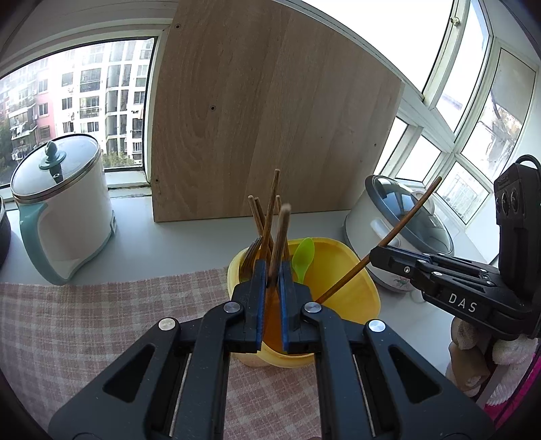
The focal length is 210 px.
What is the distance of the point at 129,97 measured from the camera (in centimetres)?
28.4

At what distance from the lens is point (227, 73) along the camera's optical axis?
0.817ft

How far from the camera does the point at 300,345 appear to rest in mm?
65

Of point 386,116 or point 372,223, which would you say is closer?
point 372,223

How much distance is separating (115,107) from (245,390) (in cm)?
51.3

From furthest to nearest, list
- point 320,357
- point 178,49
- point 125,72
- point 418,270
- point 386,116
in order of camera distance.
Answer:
point 386,116 > point 125,72 > point 178,49 > point 418,270 > point 320,357

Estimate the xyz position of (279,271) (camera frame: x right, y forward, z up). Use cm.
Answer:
(0.4, 10.9, -3.1)

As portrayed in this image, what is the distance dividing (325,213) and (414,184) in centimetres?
98.1

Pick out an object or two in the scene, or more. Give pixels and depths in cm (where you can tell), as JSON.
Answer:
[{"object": "pink checked cloth", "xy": [112, 322], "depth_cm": 18.6}, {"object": "wooden chopstick", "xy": [281, 234]}, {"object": "green spoon", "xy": [304, 257], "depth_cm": 20.7}, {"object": "wooden board", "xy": [271, 112], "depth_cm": 31.7}, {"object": "yellow plastic container", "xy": [342, 271]}]

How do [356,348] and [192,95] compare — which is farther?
[192,95]

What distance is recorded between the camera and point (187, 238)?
0.340 m

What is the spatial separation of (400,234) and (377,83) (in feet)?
1.112

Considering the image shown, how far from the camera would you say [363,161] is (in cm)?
49.1

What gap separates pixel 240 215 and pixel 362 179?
0.344 m

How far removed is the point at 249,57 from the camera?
9.65 inches

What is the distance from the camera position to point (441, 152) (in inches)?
40.73

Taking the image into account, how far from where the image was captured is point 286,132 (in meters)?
0.353

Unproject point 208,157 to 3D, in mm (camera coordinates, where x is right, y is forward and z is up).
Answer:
(-101, 318, 91)
